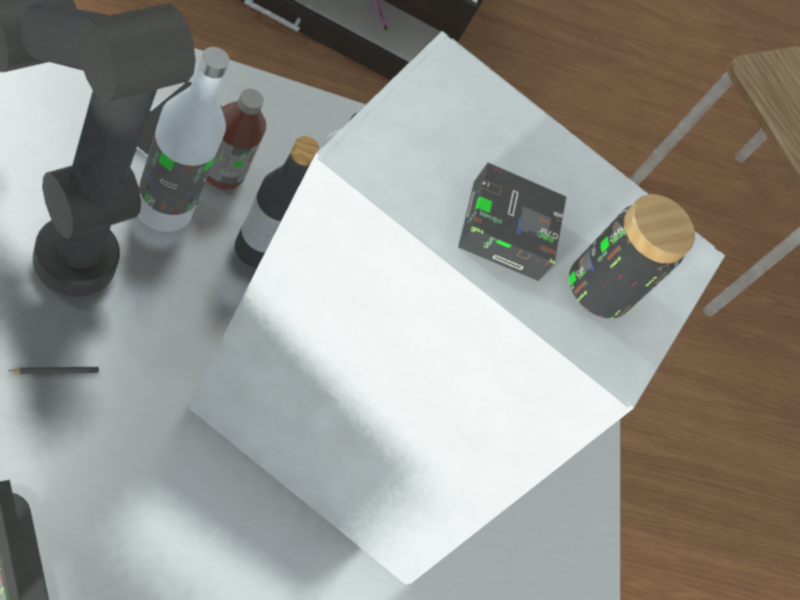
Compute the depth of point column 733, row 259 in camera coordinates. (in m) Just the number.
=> 3.0
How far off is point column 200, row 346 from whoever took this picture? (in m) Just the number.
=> 1.5
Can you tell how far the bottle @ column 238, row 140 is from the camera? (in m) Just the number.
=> 1.5
